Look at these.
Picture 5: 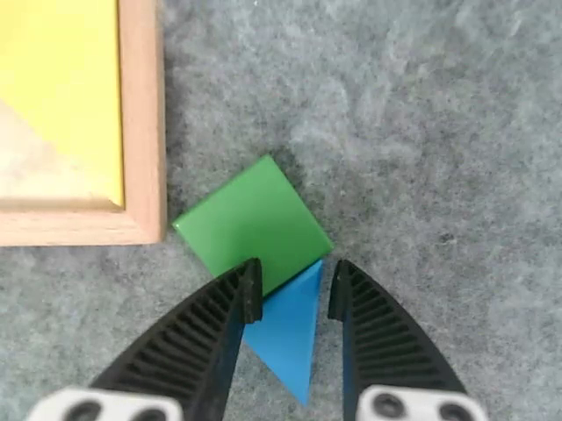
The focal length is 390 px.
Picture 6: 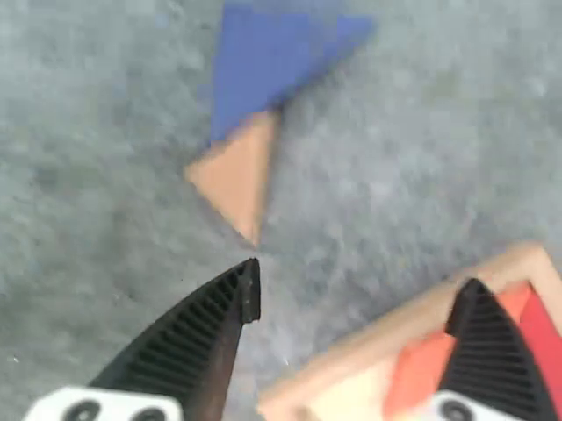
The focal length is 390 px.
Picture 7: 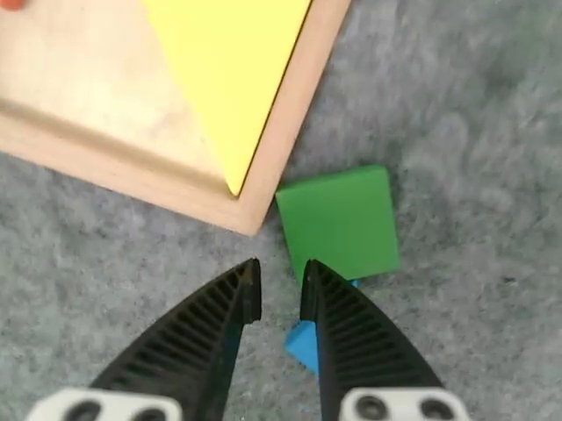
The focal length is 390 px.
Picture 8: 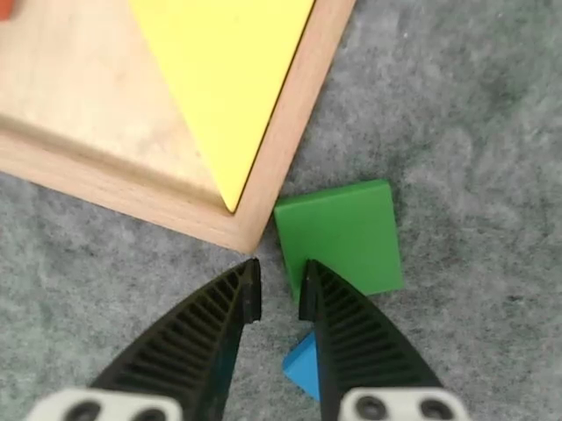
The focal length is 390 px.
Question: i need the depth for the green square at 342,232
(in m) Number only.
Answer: 0.12

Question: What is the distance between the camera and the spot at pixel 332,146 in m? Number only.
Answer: 0.12

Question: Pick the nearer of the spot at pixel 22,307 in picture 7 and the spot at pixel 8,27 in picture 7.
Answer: spot at pixel 8,27 in picture 7

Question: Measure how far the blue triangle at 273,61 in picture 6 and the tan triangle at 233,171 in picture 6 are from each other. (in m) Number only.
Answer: 0.04

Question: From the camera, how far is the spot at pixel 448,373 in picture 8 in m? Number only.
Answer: 0.14

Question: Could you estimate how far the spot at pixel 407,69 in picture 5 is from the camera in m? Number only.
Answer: 0.13

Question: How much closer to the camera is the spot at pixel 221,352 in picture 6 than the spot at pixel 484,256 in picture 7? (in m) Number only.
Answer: 0.05

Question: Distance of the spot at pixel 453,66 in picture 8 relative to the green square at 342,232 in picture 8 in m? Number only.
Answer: 0.06

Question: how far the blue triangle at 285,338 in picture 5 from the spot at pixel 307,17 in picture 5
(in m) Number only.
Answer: 0.10

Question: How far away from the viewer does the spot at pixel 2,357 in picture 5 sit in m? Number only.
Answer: 0.13

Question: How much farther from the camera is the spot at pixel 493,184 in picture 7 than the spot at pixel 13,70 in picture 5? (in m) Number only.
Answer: 0.03

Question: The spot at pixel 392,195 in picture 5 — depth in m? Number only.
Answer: 0.13

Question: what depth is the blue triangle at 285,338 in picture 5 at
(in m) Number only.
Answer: 0.13

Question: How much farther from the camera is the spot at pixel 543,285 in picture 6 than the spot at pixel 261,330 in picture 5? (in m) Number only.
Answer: 0.02

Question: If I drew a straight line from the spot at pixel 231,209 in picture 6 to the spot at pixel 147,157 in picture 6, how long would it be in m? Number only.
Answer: 0.03

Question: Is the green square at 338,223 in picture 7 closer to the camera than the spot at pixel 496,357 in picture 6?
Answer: No

